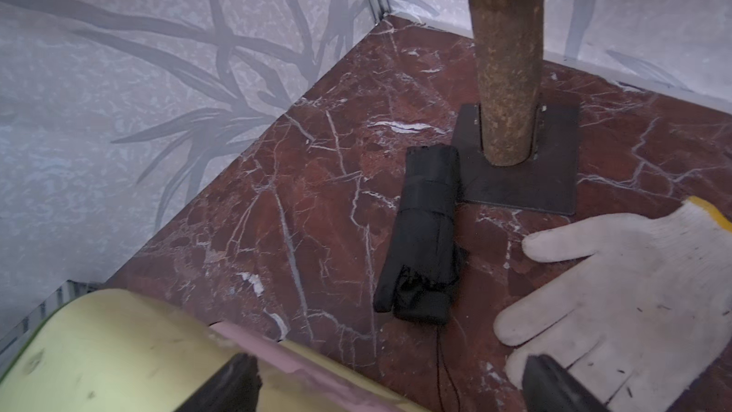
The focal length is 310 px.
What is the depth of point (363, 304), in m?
0.338
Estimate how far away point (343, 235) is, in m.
0.390
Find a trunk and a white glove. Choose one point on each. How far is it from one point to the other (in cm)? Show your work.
Trunk: pixel (508, 68), depth ≈ 25.2 cm
White glove: pixel (637, 293), depth ≈ 26.4 cm
Difference in the image plane ≈ 20.8 cm
Depth difference = 26.4 - 25.2 = 1.2 cm
Total distance = √(difference in the image plane² + depth difference²) = √(20.8² + 1.2²) = 20.8 cm
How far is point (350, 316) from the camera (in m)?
0.336
